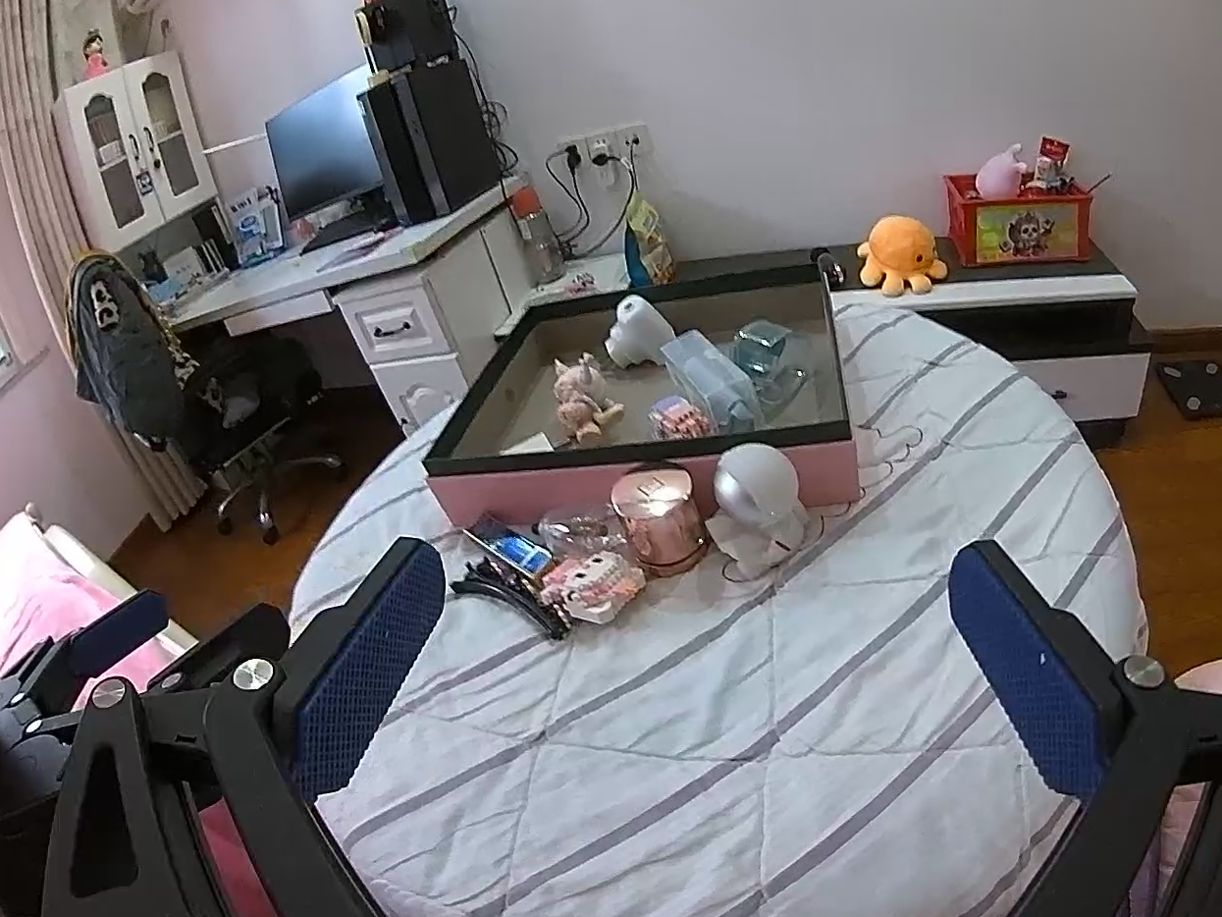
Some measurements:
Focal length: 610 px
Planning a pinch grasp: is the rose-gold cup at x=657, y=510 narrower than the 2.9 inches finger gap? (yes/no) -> yes
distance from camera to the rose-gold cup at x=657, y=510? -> 309 millimeters
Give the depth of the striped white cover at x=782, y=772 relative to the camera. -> 212 millimeters
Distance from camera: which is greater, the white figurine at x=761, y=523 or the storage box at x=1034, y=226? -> the storage box
